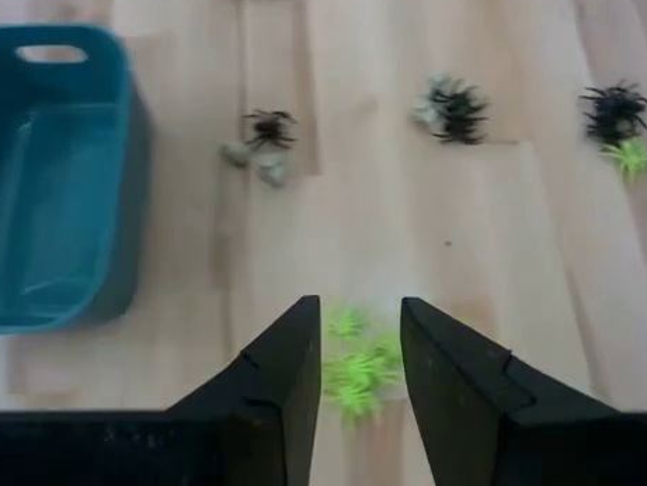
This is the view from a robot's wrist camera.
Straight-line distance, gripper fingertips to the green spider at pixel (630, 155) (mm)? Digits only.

244

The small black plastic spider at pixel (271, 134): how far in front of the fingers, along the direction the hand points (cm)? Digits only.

18.3

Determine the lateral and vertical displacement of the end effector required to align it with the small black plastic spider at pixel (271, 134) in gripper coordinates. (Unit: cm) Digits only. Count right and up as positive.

-4.1, 2.0

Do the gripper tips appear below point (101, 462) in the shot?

no

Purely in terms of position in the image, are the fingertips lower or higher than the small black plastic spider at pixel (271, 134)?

lower

